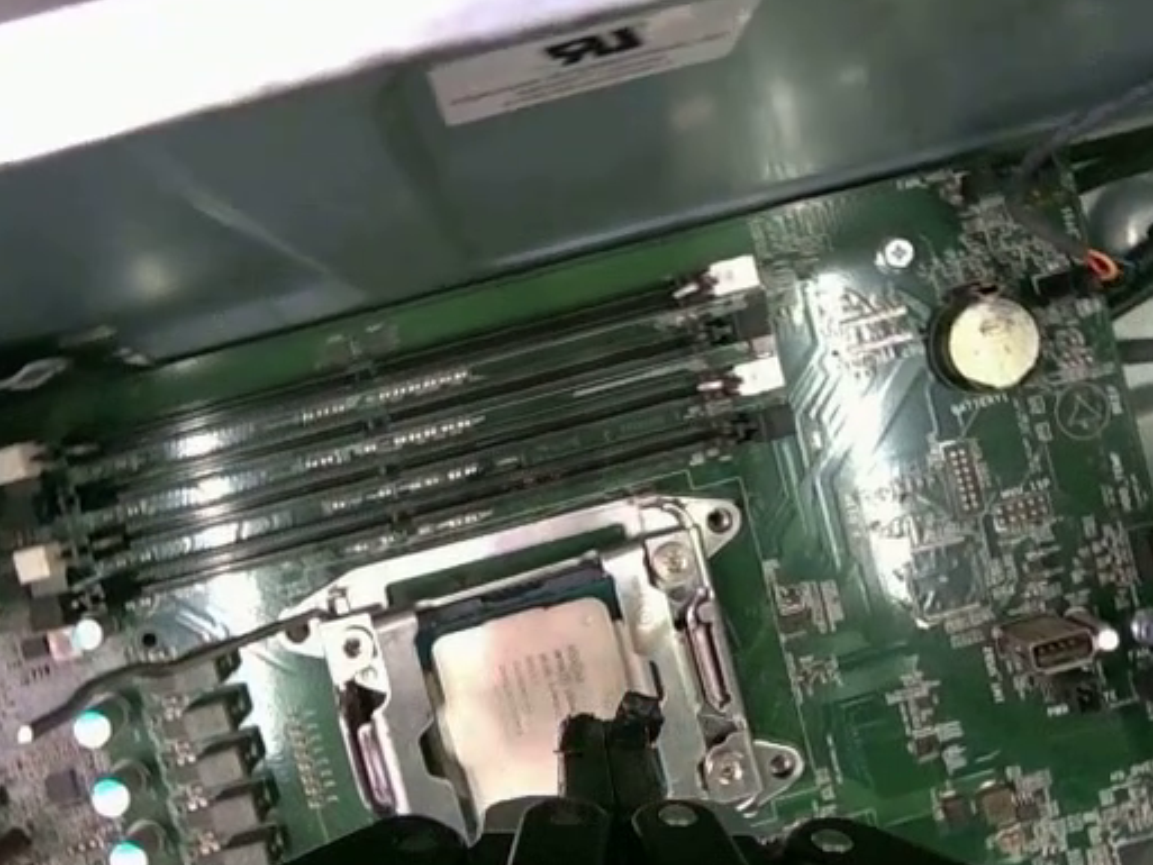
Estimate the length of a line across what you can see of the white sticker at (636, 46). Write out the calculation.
Physical size ≈ 3.0 cm
Endpoints: (435, 98), (750, 17)
Size in pixels = √((750 − 435)² + (98 − 17)²) = 325 px
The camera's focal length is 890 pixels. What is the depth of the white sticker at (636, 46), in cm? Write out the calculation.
Depth = focal length × physical size ÷ size in pixels = 890 × 3.0 ÷ 325 = 8.2 cm
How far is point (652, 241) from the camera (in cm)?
19.1
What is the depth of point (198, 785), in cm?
19.3
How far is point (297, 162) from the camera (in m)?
0.092
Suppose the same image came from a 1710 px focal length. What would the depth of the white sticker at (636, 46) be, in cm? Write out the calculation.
Depth = focal length × physical size ÷ size in pixels = 1710 × 3.0 ÷ 325 = 15.8 cm
